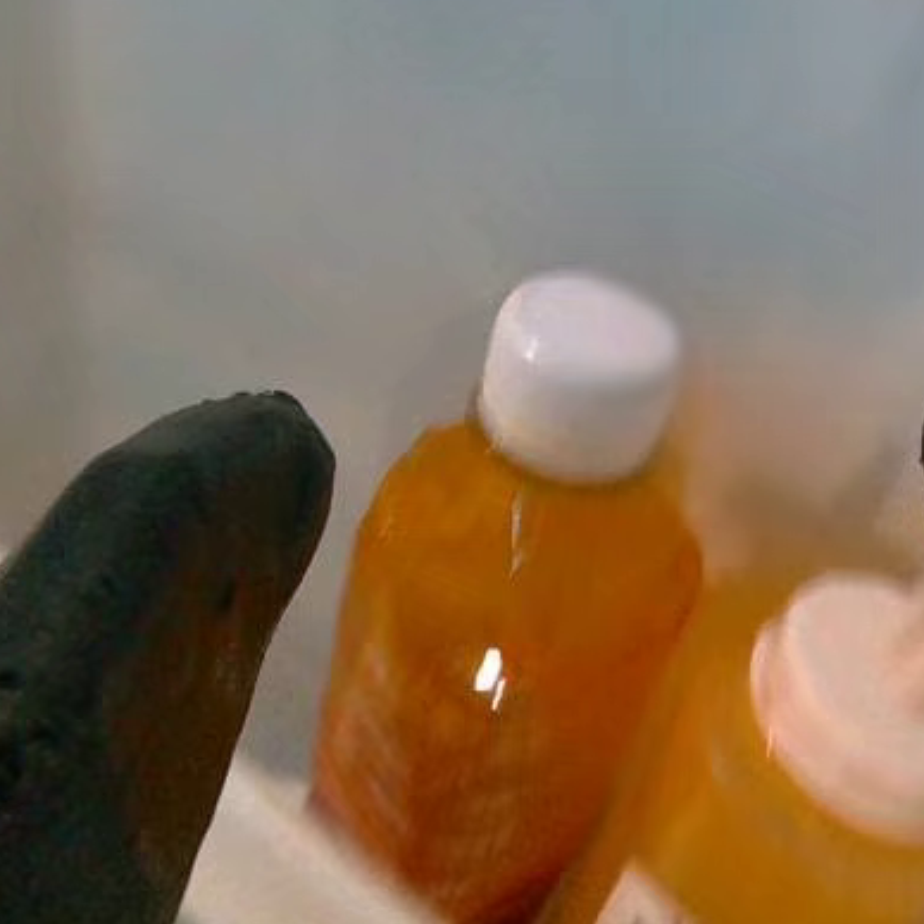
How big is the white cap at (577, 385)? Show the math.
Physical span ≈ 3.1 cm
Edges: (559, 480), (599, 279)
Span in pixels = √((599 - 559)² + (480 - 279)²) = 205 px
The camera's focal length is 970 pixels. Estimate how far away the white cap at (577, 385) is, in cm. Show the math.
Depth = focal length · physical span / span in pixels = 970 · 3.1 / 205 = 14.7 cm
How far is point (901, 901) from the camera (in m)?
0.132
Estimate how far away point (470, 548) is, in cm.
15.5
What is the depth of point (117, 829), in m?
0.063
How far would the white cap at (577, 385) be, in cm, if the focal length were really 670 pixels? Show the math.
Depth = focal length · physical span / span in pixels = 670 · 3.1 / 205 = 10.1 cm
